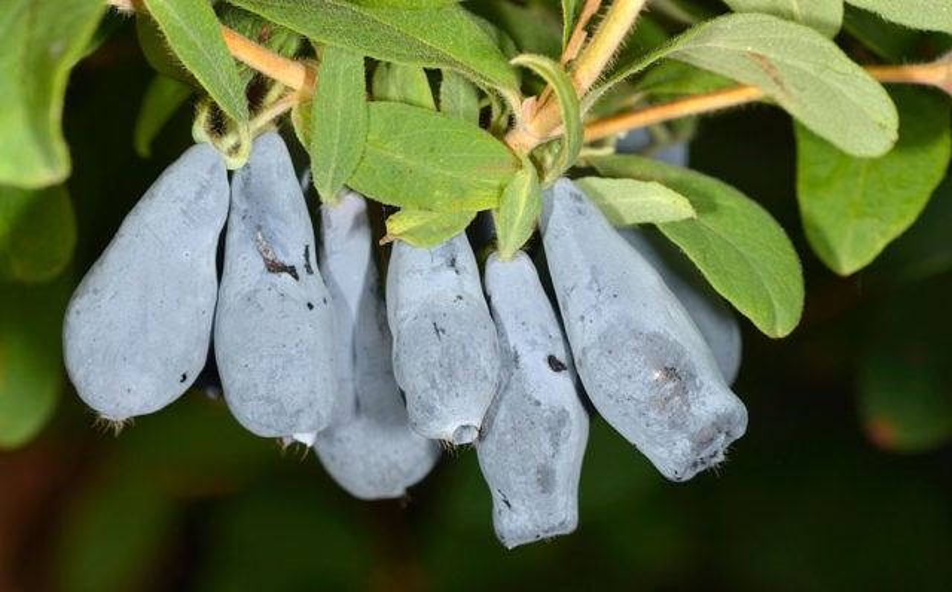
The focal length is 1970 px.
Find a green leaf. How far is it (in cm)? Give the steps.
Pixel: (792, 78)
Endpoints: (684, 33), (896, 122)
Size in the image = √((896 − 684)² + (122 − 33)²) = 230 px
True size ≈ 1.7 cm
Distance from the camera = focal length × true size ÷ size in the image = 1970 × 1.7 ÷ 230 = 14.6 cm
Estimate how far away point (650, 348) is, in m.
0.138
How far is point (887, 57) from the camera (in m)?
0.183
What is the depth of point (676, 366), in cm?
13.8
